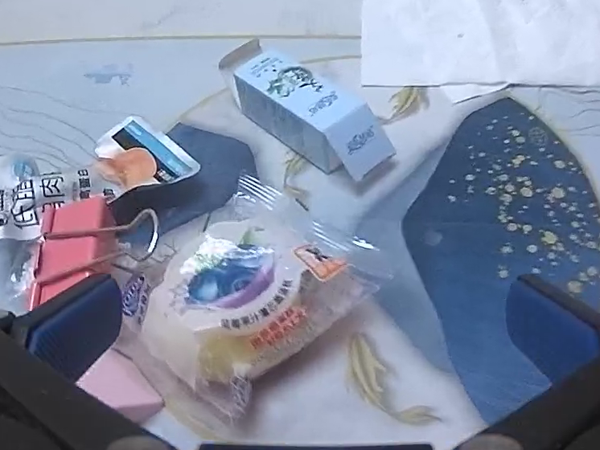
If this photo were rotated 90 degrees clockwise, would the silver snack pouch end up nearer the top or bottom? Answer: top
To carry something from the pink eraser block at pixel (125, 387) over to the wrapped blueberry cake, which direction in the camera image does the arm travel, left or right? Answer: right
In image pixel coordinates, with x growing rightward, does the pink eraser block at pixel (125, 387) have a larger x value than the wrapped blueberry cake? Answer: no
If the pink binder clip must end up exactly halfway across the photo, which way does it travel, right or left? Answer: right
